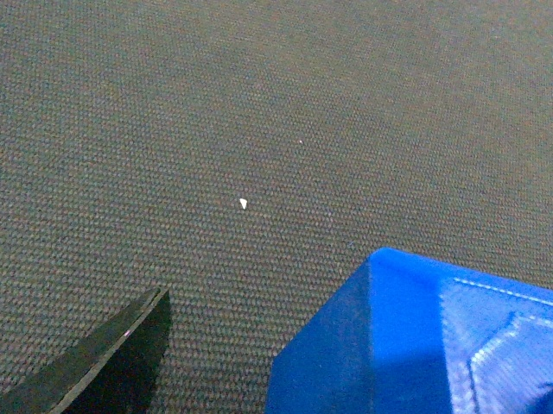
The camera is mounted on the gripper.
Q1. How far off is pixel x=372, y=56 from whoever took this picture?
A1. It's roughly 198 millimeters from the lens.

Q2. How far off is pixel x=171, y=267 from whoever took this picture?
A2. It's roughly 117 millimeters from the lens.

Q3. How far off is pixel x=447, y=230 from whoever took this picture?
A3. It's roughly 148 millimeters from the lens.

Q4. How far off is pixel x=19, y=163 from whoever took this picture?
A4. It's roughly 124 millimeters from the lens.

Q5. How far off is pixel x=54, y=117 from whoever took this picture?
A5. It's roughly 135 millimeters from the lens.

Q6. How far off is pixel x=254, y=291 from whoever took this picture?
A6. It's roughly 118 millimeters from the lens.

